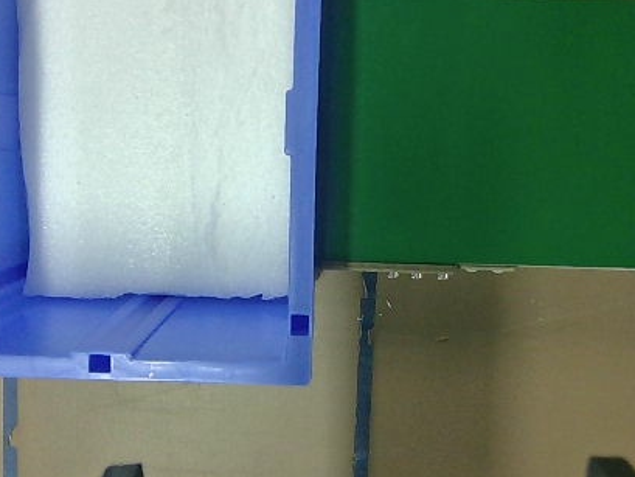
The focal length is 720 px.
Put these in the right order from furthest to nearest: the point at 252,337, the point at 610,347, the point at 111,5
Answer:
the point at 610,347 → the point at 111,5 → the point at 252,337

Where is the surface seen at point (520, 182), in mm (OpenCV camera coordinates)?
(113, -31, 403)

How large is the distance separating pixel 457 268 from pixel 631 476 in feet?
0.89

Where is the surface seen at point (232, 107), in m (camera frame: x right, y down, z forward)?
(-0.052, -0.079, 0.433)

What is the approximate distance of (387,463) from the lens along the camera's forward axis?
1.626 ft

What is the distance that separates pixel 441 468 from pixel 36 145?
1.111 ft

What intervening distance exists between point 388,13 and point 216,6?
0.349 ft

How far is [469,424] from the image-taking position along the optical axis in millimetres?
492

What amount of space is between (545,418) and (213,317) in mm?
239

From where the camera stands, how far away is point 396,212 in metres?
0.40

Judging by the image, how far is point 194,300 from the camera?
1.476ft

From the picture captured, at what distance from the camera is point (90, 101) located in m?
0.43

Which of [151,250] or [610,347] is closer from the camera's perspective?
[151,250]

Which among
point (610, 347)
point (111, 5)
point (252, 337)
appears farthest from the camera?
point (610, 347)

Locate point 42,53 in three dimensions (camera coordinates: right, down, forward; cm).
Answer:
(-16.6, -11.2, 42.9)

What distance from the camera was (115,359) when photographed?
343 millimetres

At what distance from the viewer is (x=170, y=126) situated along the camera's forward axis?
434mm

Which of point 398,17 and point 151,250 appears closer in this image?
point 398,17

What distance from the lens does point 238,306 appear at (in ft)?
1.45

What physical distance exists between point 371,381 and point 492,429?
0.09 meters

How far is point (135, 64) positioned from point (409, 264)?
7.95 inches

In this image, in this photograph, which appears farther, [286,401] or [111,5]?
[286,401]

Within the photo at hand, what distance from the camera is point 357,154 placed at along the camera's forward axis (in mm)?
401
